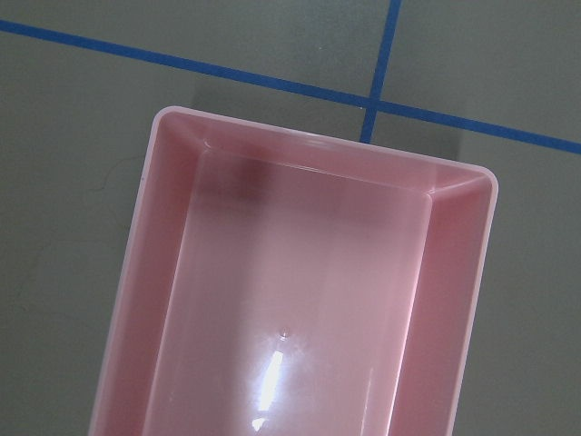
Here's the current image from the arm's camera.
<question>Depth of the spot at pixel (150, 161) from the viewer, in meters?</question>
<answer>About 0.293 meters.</answer>
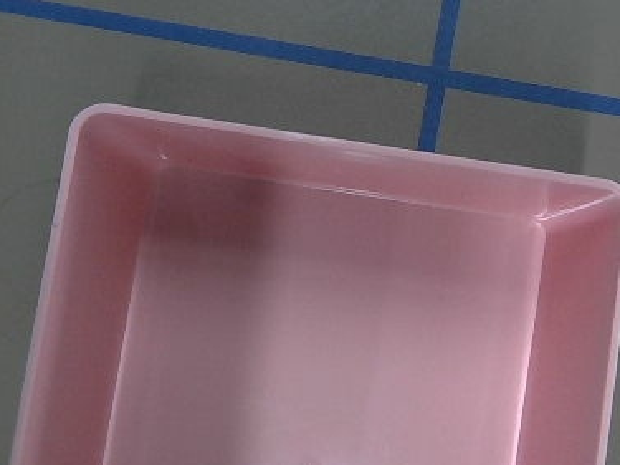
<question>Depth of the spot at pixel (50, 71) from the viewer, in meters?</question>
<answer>About 0.437 meters.</answer>
